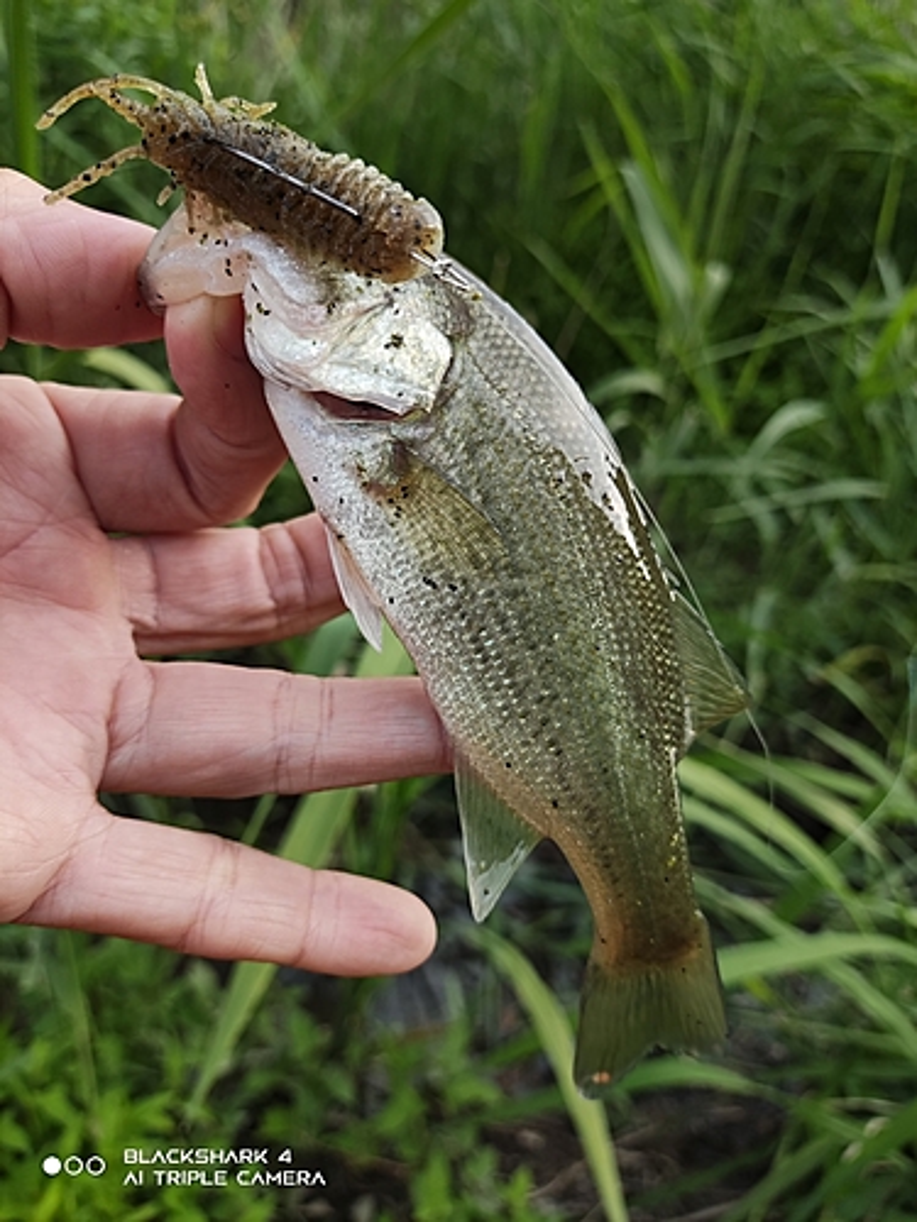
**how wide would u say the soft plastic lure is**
0.6 in

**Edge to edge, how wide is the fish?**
Best guess: 1.9 in.

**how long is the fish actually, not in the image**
It comes to about 6.2 in.

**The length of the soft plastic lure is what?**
Roughly 2.4 in at its longest.

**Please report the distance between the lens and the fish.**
It's roughly 10.2 in from the lens.

